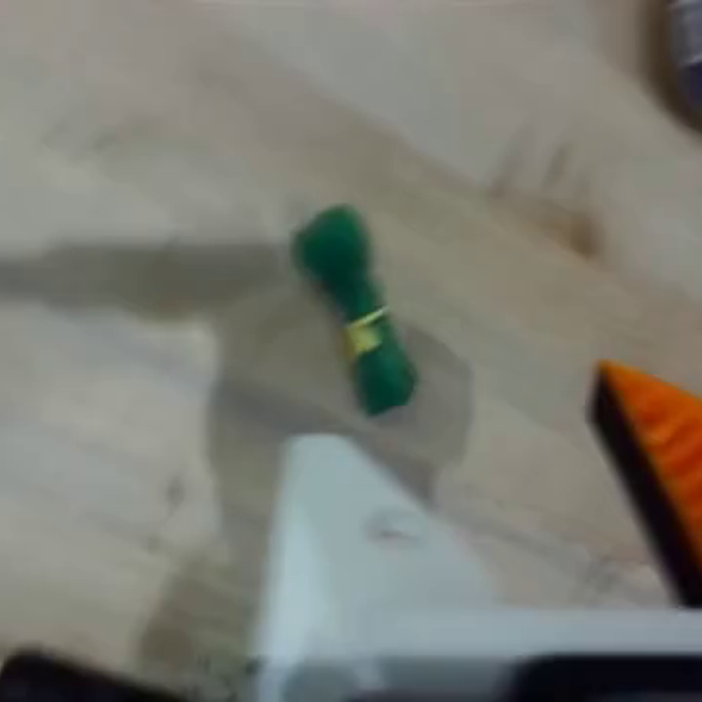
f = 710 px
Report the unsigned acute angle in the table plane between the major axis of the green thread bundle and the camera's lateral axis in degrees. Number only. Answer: 65
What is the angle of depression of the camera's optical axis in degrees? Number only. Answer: 76
